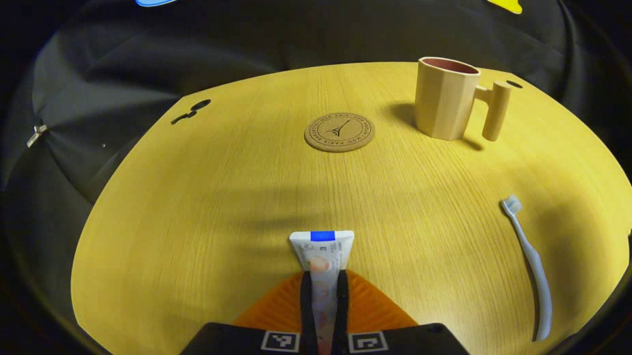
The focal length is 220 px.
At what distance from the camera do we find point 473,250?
0.137 meters

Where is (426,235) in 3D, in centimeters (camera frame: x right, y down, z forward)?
(9.0, 5.4, 15.8)

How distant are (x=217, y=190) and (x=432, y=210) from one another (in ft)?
0.742

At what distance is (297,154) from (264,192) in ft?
0.225

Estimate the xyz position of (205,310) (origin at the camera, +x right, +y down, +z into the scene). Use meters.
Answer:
(-0.094, 0.125, 0.134)

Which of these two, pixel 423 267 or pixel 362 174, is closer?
pixel 423 267

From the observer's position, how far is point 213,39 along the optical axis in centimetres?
38.3

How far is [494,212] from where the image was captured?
0.518 feet

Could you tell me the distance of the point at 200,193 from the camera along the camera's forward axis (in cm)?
23.7

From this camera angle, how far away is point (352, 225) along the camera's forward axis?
0.584ft

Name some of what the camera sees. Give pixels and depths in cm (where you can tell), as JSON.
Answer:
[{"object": "white toothpaste tube", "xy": [322, 250], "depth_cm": 14.2}, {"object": "round cork coaster", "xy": [339, 132], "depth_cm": 27.5}, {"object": "pale toothbrush", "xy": [539, 283]}, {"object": "beige cup", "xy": [446, 99], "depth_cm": 19.1}, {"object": "wooden desktop", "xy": [218, 189], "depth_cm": 23.7}]

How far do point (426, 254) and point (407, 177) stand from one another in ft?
0.299

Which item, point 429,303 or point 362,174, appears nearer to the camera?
point 429,303

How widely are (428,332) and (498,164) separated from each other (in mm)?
241

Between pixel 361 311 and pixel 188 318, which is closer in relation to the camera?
pixel 361 311

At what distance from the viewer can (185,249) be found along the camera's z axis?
18.2cm

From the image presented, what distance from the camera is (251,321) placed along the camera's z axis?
7.8 centimetres

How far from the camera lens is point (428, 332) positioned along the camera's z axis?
0.187 ft
